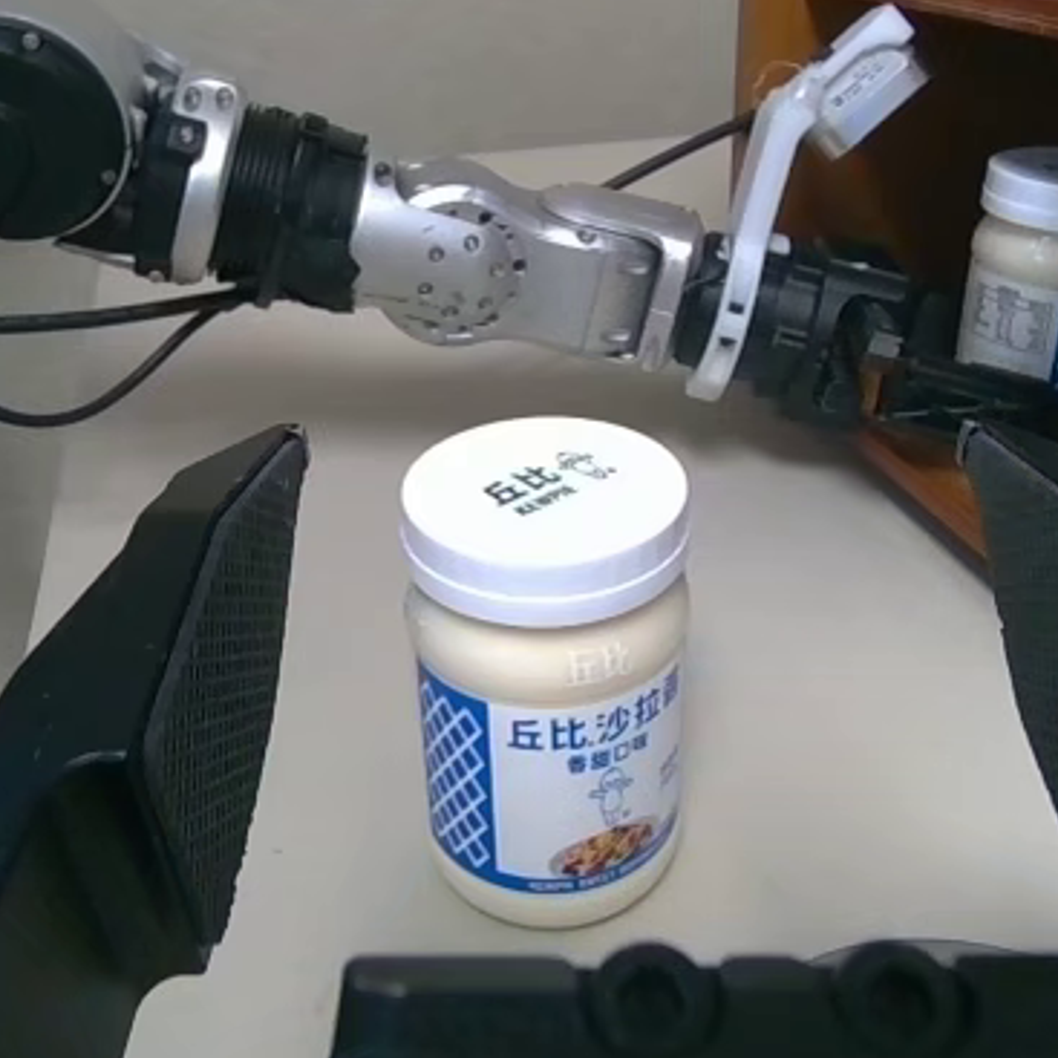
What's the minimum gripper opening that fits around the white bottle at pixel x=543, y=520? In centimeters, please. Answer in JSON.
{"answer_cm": 4.8}

